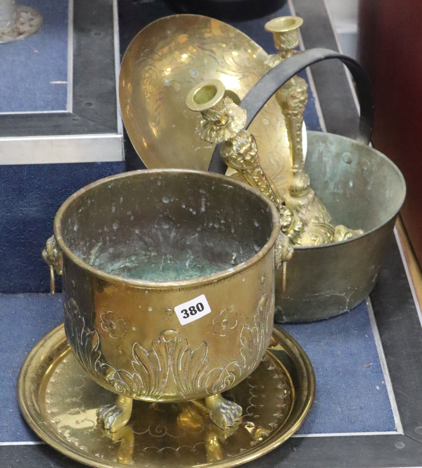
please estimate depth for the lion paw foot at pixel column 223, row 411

114.3 cm or so.

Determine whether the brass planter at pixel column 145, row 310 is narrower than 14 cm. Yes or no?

No.

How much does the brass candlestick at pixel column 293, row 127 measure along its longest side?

It comes to about 29.2 cm.

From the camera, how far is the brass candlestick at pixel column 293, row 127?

Around 131.0 cm.

